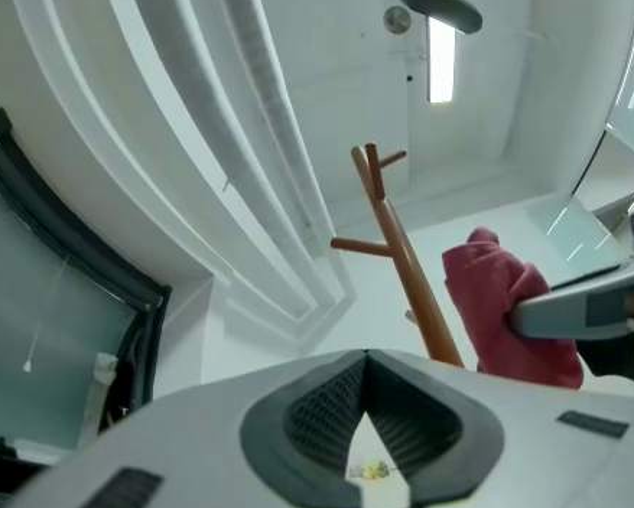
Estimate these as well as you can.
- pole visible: Yes.
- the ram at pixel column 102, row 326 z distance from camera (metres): Not in frame.
